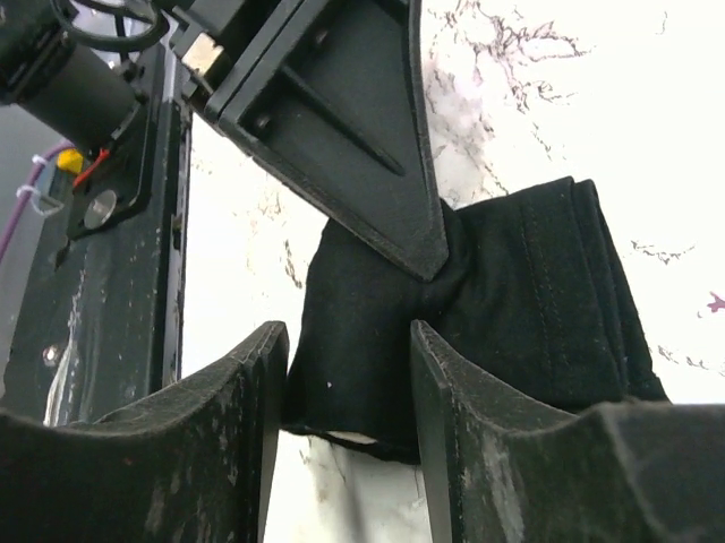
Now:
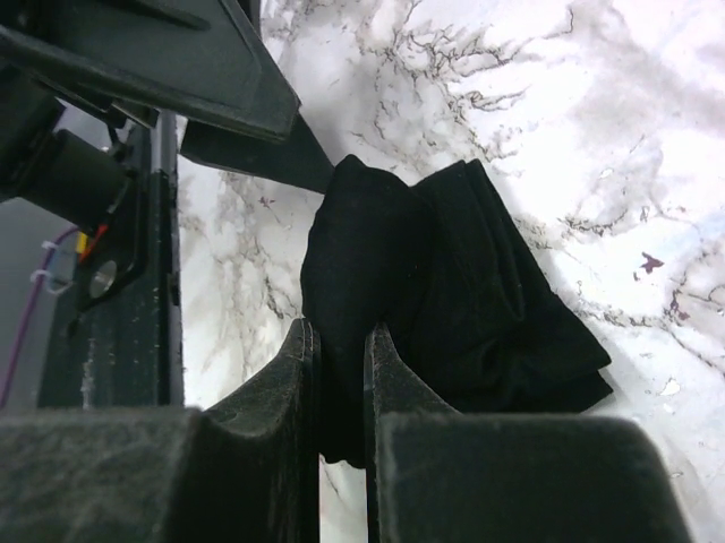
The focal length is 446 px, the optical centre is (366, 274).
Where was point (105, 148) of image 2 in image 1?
[112, 64]
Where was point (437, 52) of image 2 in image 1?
[506, 28]
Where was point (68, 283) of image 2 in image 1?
[58, 205]
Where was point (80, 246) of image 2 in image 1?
[75, 167]
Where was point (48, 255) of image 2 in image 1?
[37, 170]
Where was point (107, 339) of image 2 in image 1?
[99, 275]
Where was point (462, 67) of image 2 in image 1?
[533, 50]
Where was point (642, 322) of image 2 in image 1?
[700, 364]
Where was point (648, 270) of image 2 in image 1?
[713, 310]
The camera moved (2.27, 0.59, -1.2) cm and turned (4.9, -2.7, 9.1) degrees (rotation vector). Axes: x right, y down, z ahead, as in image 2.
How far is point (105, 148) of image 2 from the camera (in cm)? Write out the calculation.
In image 1: (112, 64)
Lens distortion: small
With the camera's turn undone = (112, 64) rotated by (-4.9, 2.7, -9.1) degrees = (121, 152)
Shift in x = 121 - 105 = 16 px
Pixels from centre = 121 - 366 = -245 px
Depth = (focal length * move right - pixels from centre * move ahead) / shift = (446 * 2.27 - (-245) * (-1.2)) / 16 = (1012.42 - 294) / 16 = 718.42 / 16 = 44.9 cm
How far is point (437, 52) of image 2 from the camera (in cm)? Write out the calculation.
In image 1: (506, 28)
Lens distortion: small
With the camera's turn undone = (506, 28) rotated by (-4.9, 2.7, -9.1) degrees = (486, 53)
Shift in x = 486 - 437 = 49 px
Pixels from centre = 486 - 366 = 120 px
Depth = (focal length * move right - pixels from centre * move ahead) / shift = (446 * 2.27 - 120 * (-1.2)) / 49 = (1012.42 - (-144)) / 49 = 1156.42 / 49 = 23.6 cm
